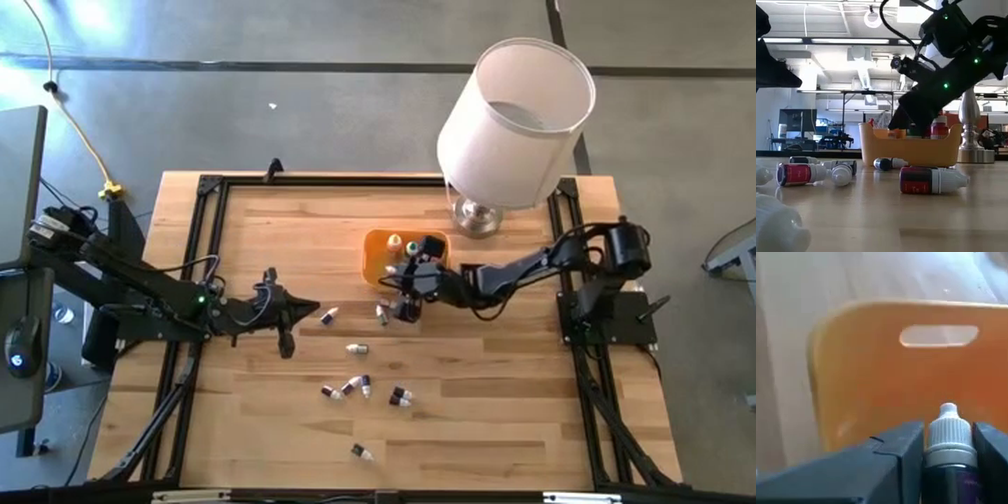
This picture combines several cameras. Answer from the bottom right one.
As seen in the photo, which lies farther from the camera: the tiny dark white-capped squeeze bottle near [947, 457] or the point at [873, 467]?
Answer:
Probably the tiny dark white-capped squeeze bottle near [947, 457].
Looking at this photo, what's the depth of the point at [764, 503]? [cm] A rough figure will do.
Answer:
It's roughly 4 centimetres from the lens.
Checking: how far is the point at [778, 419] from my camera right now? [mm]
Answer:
Depth: 176 millimetres.
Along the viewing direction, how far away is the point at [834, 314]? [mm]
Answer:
About 119 millimetres from the camera.
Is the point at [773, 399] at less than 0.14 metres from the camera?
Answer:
nope
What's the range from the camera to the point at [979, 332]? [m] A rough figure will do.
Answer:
The depth is 0.16 metres.
